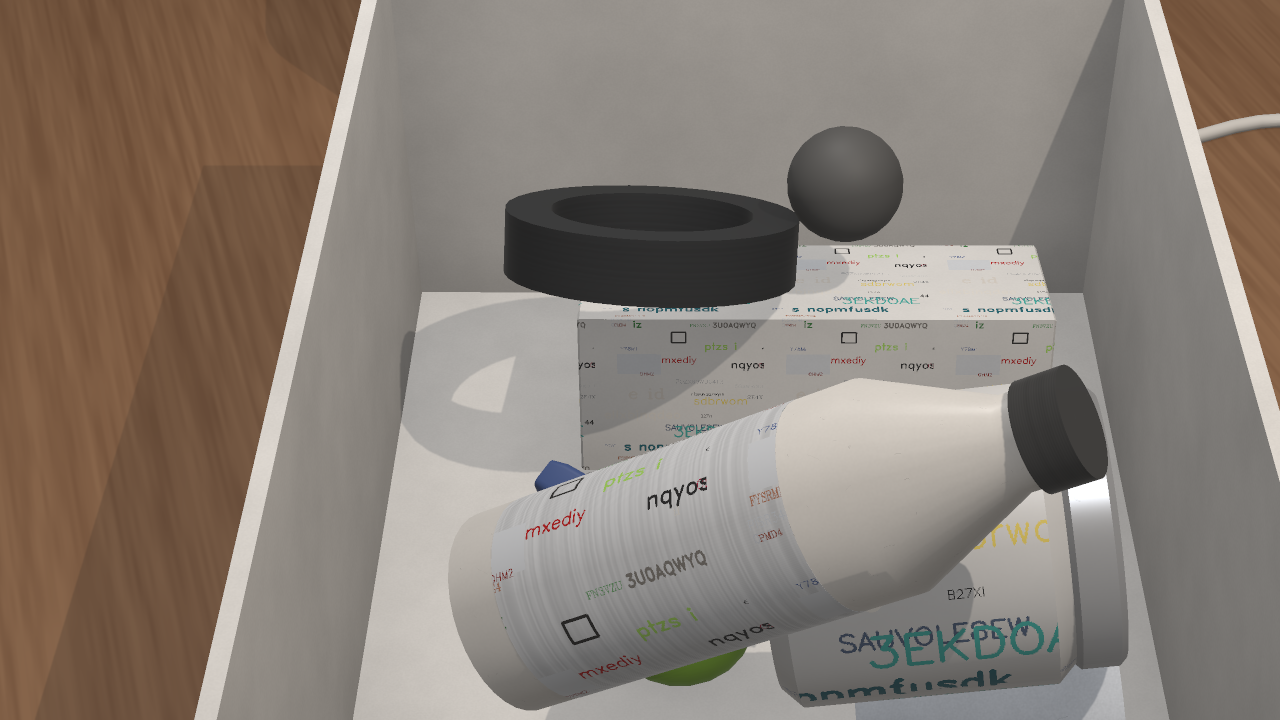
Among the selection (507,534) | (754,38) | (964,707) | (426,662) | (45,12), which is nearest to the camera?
(507,534)

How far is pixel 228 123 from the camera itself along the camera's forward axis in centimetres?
107.4

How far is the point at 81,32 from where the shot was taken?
1140 mm

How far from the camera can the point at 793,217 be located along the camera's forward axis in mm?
821

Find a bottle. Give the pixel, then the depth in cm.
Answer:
(756, 529), 55.9 cm

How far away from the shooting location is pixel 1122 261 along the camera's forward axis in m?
0.86

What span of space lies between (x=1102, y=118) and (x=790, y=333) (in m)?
0.17

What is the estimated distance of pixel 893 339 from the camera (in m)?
0.83

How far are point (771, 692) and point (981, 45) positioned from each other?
0.902 feet

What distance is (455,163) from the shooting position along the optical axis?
3.020ft

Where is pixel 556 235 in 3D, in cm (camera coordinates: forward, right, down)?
(77.9, -3.0, -4.4)

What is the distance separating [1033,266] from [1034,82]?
8.0 centimetres

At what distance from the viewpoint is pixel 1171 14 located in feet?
3.72

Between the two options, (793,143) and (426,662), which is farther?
(793,143)

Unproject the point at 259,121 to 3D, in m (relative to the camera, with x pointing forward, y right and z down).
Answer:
(1.075, -0.186, -0.117)

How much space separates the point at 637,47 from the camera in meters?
0.88

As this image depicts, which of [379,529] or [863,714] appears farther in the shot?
[379,529]

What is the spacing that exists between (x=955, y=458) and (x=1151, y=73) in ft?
1.03
